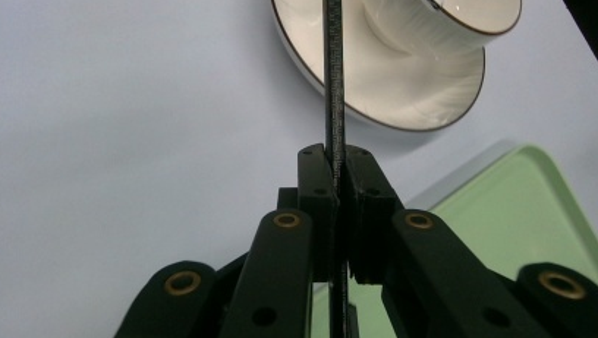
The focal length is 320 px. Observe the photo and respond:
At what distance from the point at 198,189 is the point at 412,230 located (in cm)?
13.3

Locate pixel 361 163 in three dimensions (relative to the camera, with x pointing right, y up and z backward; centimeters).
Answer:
(1.9, 0.2, -9.6)

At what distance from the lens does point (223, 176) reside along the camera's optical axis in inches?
7.22

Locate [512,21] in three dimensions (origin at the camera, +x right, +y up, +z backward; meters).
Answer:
(0.139, 0.097, -0.205)

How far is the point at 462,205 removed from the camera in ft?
0.79

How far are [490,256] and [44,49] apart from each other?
0.32 meters

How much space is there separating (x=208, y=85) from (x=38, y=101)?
0.279ft

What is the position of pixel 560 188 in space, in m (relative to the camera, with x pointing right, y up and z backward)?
(0.235, -0.017, -0.282)

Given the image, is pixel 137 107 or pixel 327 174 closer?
pixel 327 174

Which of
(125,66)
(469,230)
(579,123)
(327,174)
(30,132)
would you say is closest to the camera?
(327,174)

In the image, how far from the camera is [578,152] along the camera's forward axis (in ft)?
1.06

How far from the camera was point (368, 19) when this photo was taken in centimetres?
23.6

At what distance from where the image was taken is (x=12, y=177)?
5.81 inches

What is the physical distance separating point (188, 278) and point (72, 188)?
5.11 inches

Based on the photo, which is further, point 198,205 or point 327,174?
point 198,205

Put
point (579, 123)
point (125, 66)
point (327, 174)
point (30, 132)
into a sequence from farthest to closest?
point (579, 123) → point (125, 66) → point (30, 132) → point (327, 174)

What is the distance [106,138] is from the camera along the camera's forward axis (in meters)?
0.17

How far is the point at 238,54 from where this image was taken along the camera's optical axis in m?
0.21

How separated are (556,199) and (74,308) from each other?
366mm

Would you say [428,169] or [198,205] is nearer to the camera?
[198,205]

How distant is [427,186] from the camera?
23.8 cm

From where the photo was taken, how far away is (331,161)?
3.83 inches

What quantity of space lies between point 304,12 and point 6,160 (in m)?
0.19
